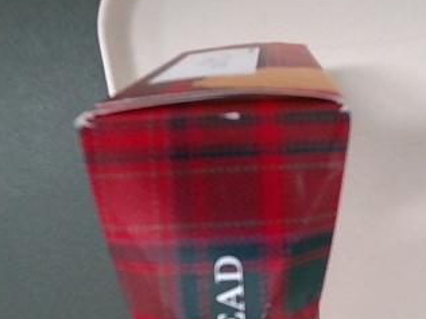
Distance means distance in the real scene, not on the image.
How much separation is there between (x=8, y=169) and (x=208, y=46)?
0.103 metres

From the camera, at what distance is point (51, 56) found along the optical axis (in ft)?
0.784

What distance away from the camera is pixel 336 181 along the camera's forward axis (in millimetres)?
81

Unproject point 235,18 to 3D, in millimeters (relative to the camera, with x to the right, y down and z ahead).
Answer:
(10, -59, 227)

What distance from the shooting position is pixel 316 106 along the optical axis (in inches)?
3.01

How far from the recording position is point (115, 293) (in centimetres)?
24.7

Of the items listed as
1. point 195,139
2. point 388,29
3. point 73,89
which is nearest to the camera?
point 195,139

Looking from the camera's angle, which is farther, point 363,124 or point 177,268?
point 363,124

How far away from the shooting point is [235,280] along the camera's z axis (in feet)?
0.257

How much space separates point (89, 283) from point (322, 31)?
15.4 cm

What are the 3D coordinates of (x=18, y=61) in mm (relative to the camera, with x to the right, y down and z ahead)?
(-81, -41, 241)

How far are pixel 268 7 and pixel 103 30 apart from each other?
0.070 metres

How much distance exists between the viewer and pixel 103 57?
0.766 feet

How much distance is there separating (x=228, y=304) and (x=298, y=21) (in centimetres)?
16.9

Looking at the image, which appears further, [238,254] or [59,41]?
[59,41]

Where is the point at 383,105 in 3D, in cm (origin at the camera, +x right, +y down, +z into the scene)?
(7.4, -2.4, 22.2)

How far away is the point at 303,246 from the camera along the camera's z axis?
3.11 inches

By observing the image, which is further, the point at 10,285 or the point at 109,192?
the point at 10,285

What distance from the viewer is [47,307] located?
0.250 meters

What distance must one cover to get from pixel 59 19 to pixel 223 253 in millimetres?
187

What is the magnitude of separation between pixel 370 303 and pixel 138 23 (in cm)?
16.1

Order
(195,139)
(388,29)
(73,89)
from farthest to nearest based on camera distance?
(73,89) > (388,29) > (195,139)

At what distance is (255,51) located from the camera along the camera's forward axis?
0.417 feet
